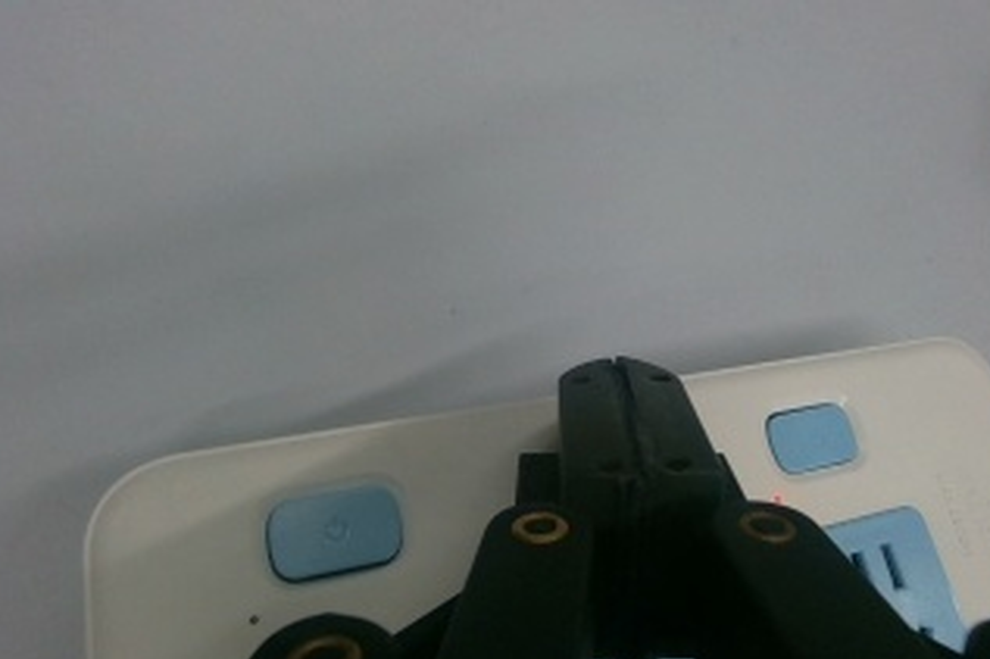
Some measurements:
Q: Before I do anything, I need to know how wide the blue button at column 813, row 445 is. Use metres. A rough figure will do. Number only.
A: 0.01
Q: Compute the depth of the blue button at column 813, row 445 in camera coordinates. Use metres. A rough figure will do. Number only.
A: 0.12
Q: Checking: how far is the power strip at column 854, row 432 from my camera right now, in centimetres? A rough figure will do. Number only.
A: 13
